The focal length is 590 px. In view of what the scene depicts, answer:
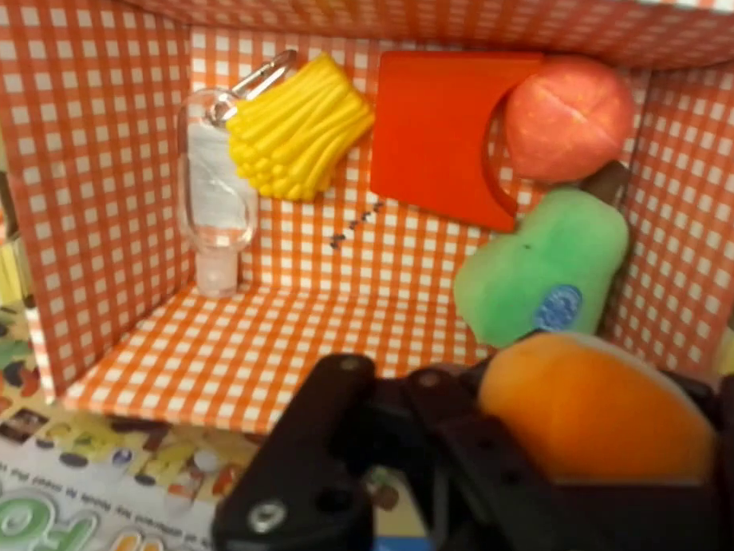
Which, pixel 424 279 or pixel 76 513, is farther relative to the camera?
pixel 424 279

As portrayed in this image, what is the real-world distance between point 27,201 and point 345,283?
0.15 meters

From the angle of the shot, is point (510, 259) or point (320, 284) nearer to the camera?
point (510, 259)

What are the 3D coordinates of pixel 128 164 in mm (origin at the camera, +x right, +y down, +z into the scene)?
(-101, -47, 262)

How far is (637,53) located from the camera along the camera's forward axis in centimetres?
21.4

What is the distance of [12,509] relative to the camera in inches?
9.14

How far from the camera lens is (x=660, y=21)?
0.574 ft

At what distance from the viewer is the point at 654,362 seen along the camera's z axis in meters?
0.24

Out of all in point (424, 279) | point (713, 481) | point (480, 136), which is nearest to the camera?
point (713, 481)

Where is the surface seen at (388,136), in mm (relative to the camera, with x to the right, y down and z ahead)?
(9, -57, 243)

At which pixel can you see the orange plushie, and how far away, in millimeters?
(599, 410), 109 millimeters

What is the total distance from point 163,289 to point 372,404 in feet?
0.69

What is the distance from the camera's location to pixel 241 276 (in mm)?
324

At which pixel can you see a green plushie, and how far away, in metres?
(551, 267), 0.235 metres

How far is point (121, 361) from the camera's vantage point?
0.28 metres

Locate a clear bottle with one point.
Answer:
(215, 178)

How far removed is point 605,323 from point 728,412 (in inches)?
6.95

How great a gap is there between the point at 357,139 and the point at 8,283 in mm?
149

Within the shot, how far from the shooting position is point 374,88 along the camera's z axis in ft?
0.89

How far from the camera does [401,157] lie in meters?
0.25
